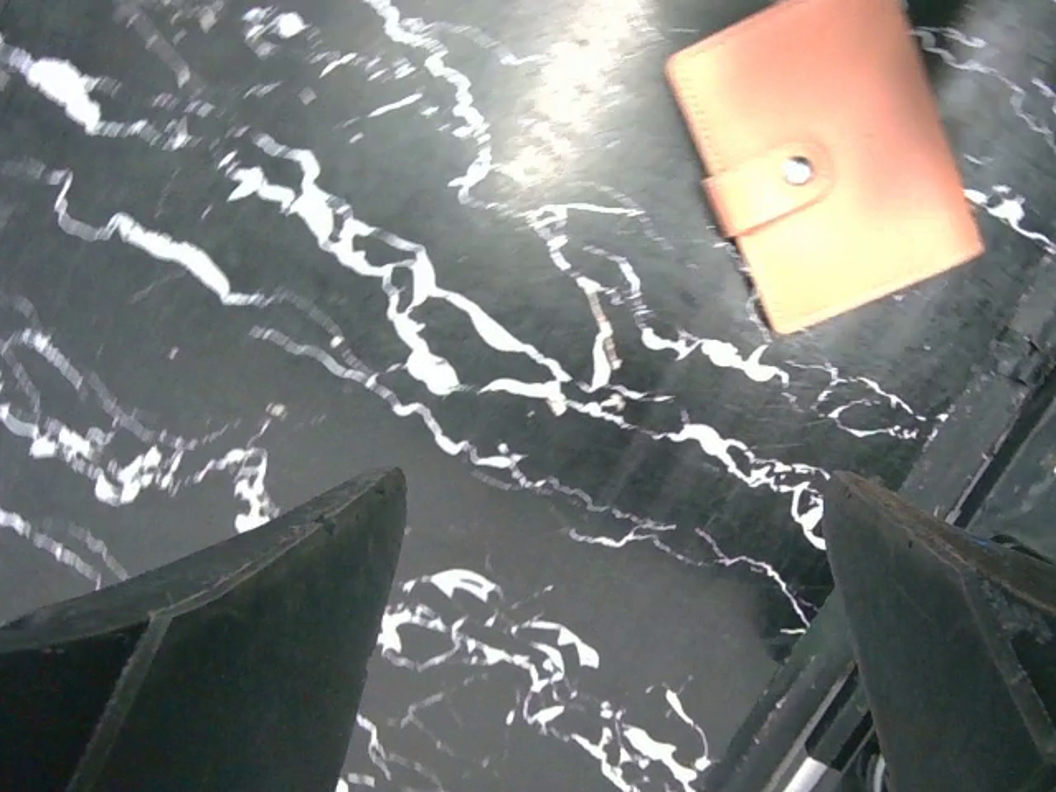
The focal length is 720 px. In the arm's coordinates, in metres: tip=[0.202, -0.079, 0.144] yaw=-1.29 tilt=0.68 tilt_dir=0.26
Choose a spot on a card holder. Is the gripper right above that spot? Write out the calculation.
Card holder: pixel (806, 99)
Going straight down, the gripper lands at: (606, 382)
Error right in the image ~ 0.066 m
Error up in the image ~ 0.100 m
Image right, in the arm's axes = (cos(yaw), sin(yaw)) = (cos(-1.29), sin(-1.29)) = (0.277, -0.961)
Image up, in the arm's axes = (-sin(yaw), cos(yaw)) = (0.961, 0.277)
Move = error right * image right + error up * image up = 0.066 * (0.277, -0.961) + 0.100 * (0.961, 0.277) = (0.114, -0.036) m
Goal = tip + move = (0.202, -0.079) + (0.114, -0.036) = (0.316, -0.115) m
Length of the move = sqrt(0.114**2 + (-0.036)**2) = 0.120 m
Lined up (within 0.02 m)? 0.120 >= 0.02, so no
